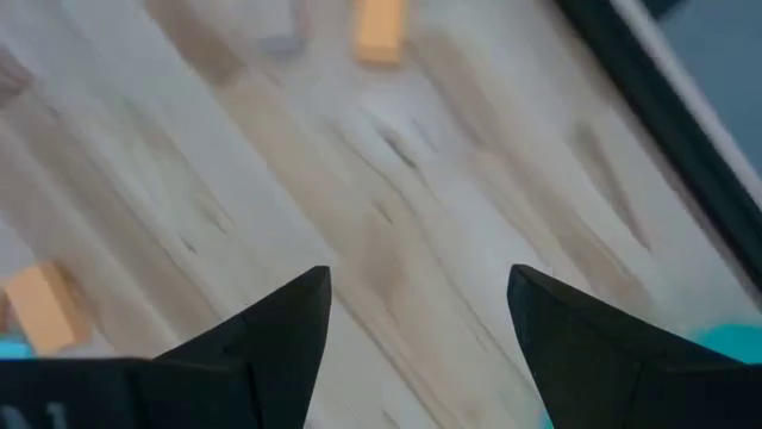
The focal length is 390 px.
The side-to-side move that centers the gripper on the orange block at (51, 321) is 9.6 in to the left.
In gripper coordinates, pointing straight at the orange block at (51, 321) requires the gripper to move down.
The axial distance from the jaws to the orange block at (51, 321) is 5.0 in.
